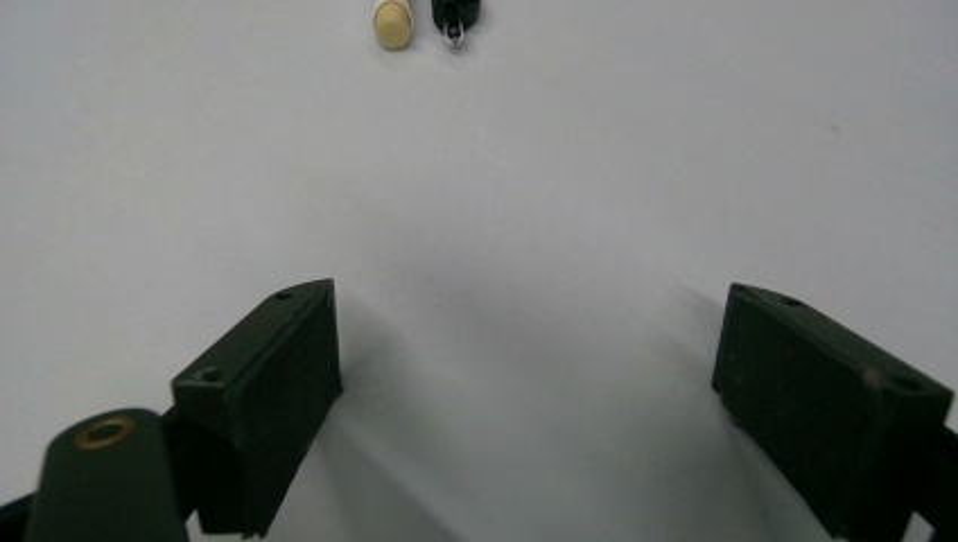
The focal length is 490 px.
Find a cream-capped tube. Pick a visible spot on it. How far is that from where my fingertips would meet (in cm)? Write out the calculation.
Where the fingertips would meet: pixel (517, 299), depth ≈ 11.2 cm
Cream-capped tube: pixel (394, 39), depth ≈ 14.8 cm
Forward = object depth − fingertip depth = 14.8 − 11.2 = 3.6 cm
Right of the fingertips ≈ -3.4 cm
Down from the fingertips ≈ -7.7 cm
Straight-line distance = √(forward² + right² + down²) = √(3.6² + (-3.4)² + (-7.7)²) = 9.2 cm
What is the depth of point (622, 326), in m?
0.11
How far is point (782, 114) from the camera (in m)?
0.14
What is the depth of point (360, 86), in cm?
14.6
